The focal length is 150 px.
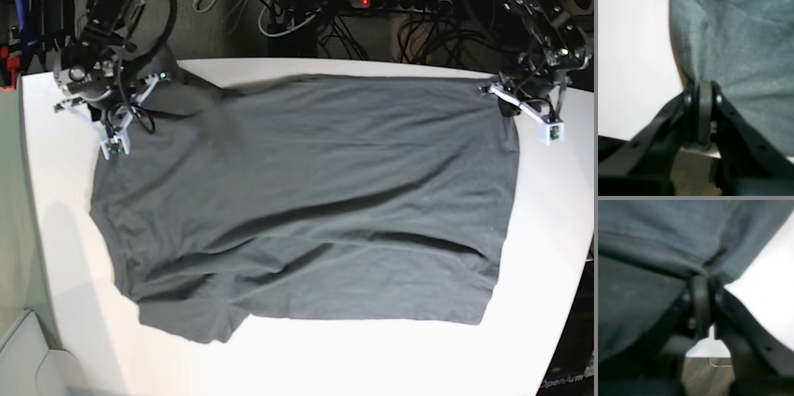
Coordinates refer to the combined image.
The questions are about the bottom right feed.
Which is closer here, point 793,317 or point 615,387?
point 615,387

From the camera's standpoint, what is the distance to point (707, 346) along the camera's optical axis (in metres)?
0.137

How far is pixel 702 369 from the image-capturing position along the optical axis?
1084mm

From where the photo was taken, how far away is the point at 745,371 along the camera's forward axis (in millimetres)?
70

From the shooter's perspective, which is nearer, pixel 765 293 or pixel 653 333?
pixel 653 333

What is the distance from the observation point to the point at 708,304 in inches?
3.84

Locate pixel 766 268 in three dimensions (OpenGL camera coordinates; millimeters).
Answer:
(59, 25, -119)

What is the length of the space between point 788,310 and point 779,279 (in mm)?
34

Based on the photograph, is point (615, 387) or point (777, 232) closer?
point (615, 387)

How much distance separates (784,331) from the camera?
142 mm

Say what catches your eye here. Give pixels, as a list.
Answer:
- t-shirt (616, 281)

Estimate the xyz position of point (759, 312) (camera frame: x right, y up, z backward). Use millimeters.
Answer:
(58, -14, -131)

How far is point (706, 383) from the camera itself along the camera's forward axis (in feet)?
3.714

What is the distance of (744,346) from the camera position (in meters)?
0.066

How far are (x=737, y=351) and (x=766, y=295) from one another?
0.237ft

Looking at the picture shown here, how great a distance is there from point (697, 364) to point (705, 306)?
107.7 centimetres

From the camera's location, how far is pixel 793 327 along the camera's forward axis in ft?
0.464

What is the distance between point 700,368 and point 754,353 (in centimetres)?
113.7
